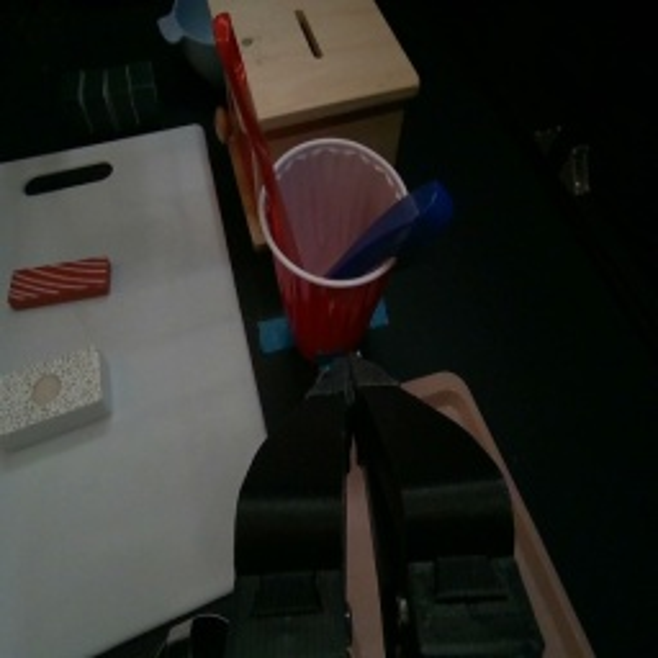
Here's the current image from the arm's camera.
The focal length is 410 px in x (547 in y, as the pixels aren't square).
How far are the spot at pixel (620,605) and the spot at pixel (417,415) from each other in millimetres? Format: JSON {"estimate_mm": 287}
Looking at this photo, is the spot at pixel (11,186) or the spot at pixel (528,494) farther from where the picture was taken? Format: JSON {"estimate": "spot at pixel (11,186)"}
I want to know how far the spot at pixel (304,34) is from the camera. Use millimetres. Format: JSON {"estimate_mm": 395}
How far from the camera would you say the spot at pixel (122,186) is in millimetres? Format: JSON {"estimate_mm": 427}
